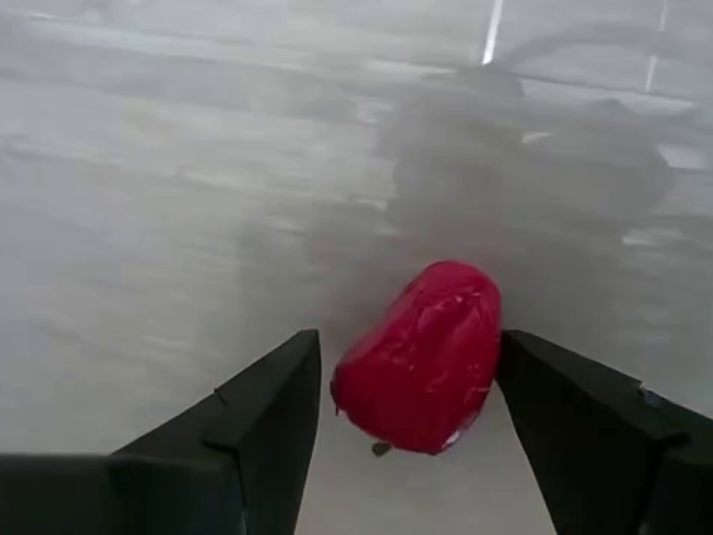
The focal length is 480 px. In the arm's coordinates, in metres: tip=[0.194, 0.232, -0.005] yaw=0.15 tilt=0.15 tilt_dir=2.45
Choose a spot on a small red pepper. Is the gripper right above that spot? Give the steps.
Small red pepper: at (422, 357)
Going straight down, the gripper lands at: (407, 356)
Offset right in the picture ~ 0.003 m
Offset up in the picture ~ 0.010 m
Picture right, in the arm's axes = (cos(yaw), sin(yaw)) = (cos(0.15), sin(0.15)) = (0.989, 0.149)
Picture up, in the arm's axes = (-sin(yaw), cos(yaw)) = (-0.149, 0.989)
Move = offset right * picture right + offset up * picture up = 0.003 * (0.989, 0.149) + 0.010 * (-0.149, 0.989) = (0.001, 0.010) m
Target = tip + move = (0.194, 0.232) + (0.001, 0.010) = (0.195, 0.242) m
Distance to move = sqrt(0.001**2 + 0.010**2) = 0.010 m
Lined up (within 0.02 m)? 0.010 < 0.02, so yes
